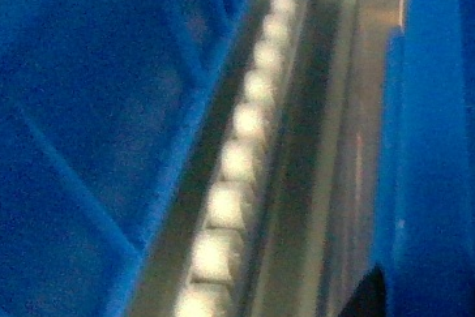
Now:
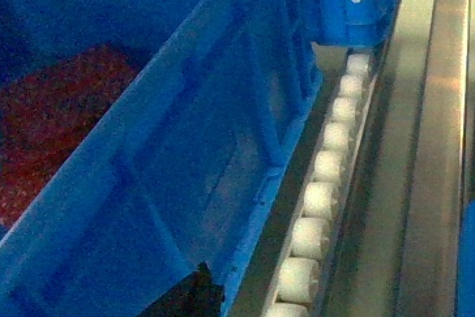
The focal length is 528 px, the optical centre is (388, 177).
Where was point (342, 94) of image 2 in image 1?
[272, 11]
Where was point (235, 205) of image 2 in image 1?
[151, 128]
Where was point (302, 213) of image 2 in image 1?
[231, 135]
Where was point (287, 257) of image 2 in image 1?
[217, 183]
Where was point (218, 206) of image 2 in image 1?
[128, 127]
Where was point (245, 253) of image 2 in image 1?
[169, 180]
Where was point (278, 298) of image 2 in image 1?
[208, 224]
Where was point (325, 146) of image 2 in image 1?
[255, 66]
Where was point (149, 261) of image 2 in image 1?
[37, 183]
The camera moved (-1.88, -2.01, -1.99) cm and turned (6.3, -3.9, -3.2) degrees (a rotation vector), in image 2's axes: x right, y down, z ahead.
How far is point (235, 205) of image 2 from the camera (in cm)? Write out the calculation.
In image 1: (151, 128)
Lens distortion: small
Corrected for the turn = (151, 128) rotated by (-6.3, 3.9, 3.2) degrees = (195, 175)
Parallax in x = 195 − 235 = -40 px
Pixels from centre = 195 − 388 = -193 px
Depth = (focal length × move right − pixels from centre × move ahead) ÷ parallax = (528 × (-1.88) − (-193) × (-1.99)) ÷ (-40) = (-992.64 − 384.07) ÷ (-40) = -1376.71 ÷ (-40) = 34.4 cm
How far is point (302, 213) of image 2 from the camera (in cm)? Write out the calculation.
In image 1: (231, 135)
Lens distortion: small
Corrected for the turn = (231, 135) rotated by (-6.3, 3.9, 3.2) degrees = (271, 186)
Parallax in x = 271 − 302 = -31 px
Pixels from centre = 271 − 388 = -117 px
Depth = (focal length × move right − pixels from centre × move ahead) ÷ parallax = (528 × (-1.88) − (-117) × (-1.99)) ÷ (-31) = (-992.64 − 232.83) ÷ (-31) = -1225.47 ÷ (-31) = 39.5 cm
